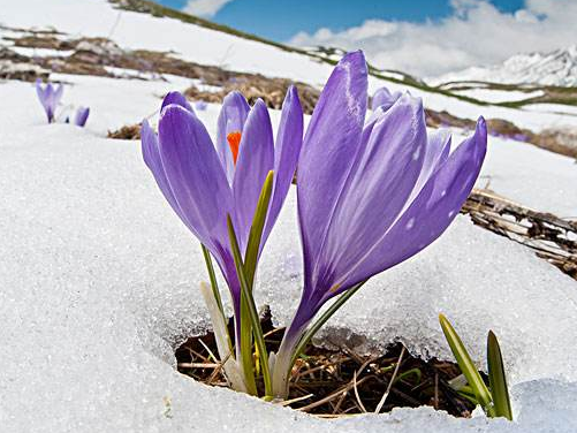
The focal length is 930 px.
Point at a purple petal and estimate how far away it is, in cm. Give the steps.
Pixel: (329, 150)
Edge pixels: (304, 272), (355, 53)
Size in the image = √((355 - 304)² + (272 - 53)²) = 225 px
True size ≈ 6.0 cm
Depth = focal length · true size / size in the image = 930 · 6.0 / 225 = 24.8 cm
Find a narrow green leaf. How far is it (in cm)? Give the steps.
Pixel: (250, 314)
Edge pixels: (227, 215), (266, 395)
Size in the image = √((266 - 227)² + (395 - 215)²) = 184 px
True size ≈ 5.2 cm
Depth = focal length · true size / size in the image = 930 · 5.2 / 184 = 26.3 cm
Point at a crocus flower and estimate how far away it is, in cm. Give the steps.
Pixel: (370, 190)
Edge pixels: (280, 394), (411, 97)
Size in the image = √((411 - 280)² + (394 - 97)²) = 325 px
True size ≈ 8.7 cm
Depth = focal length · true size / size in the image = 930 · 8.7 / 325 = 24.9 cm
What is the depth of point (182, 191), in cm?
25.2
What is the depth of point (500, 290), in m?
0.35
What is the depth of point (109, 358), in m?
0.27
